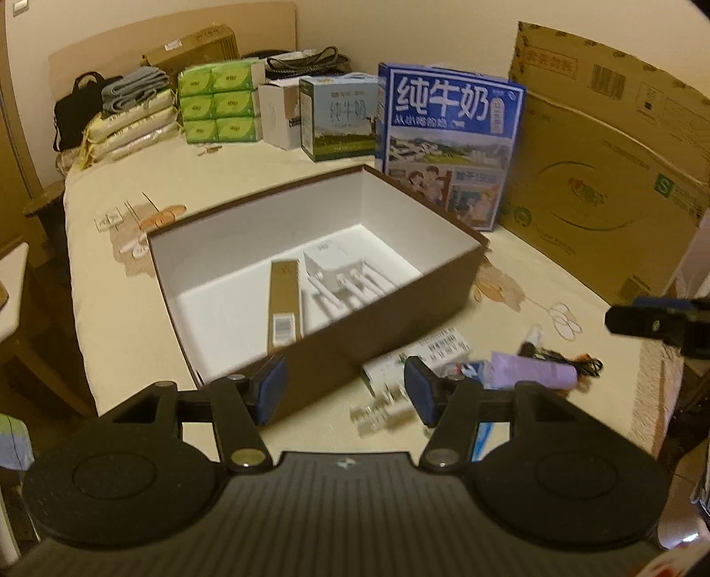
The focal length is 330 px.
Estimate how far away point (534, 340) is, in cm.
37.9
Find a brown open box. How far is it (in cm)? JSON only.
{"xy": [382, 337], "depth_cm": 33.6}
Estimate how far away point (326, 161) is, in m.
0.80
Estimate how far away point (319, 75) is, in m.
1.29
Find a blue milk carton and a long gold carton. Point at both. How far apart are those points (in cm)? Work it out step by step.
Blue milk carton: pixel (448, 142), depth ~ 46.9 cm
Long gold carton: pixel (284, 306), depth ~ 35.7 cm
Difference across the image ~ 33.4 cm
Depth difference = 46.9 - 35.7 = 11.2 cm
Straight-line distance = sqrt(difference across the image**2 + depth difference**2) = sqrt(33.4**2 + 11.2**2) = 35.2 cm
